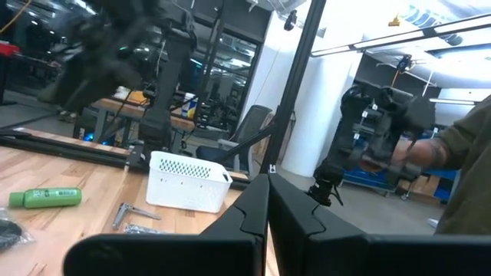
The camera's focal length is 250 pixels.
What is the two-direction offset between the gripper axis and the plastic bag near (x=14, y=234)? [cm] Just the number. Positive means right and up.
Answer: (-34, -19)
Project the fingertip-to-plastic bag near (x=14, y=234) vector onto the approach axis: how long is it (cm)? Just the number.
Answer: 19
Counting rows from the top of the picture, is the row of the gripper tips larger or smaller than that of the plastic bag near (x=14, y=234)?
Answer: smaller
